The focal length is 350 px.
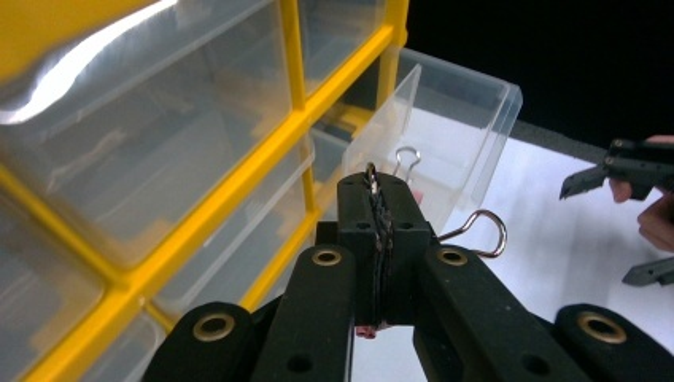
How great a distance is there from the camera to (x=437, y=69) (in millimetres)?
261

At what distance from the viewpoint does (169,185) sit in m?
0.134

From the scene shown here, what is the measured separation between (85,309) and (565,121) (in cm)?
139.6

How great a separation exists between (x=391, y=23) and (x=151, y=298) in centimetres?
23.9

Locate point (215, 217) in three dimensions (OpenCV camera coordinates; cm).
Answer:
(-5.5, 1.2, 15.6)

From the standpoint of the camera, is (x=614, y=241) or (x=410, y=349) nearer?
(x=410, y=349)

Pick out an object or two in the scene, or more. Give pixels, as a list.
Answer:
- clear drawer (449,129)

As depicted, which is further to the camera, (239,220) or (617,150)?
(617,150)

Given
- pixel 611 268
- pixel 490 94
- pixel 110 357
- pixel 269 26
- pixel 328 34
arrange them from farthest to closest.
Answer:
pixel 611 268
pixel 490 94
pixel 328 34
pixel 269 26
pixel 110 357

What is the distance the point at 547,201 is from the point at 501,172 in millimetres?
65

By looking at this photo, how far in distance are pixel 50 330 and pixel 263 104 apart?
0.118 metres

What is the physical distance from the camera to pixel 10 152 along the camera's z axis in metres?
0.086

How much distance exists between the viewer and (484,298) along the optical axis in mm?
61

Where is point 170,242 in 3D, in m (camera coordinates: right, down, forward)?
(-0.069, 0.021, 0.142)

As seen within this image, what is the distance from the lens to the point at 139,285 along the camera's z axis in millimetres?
131

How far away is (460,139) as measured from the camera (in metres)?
0.287

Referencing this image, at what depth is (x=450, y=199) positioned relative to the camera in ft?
0.621

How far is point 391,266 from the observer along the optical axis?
8.3cm
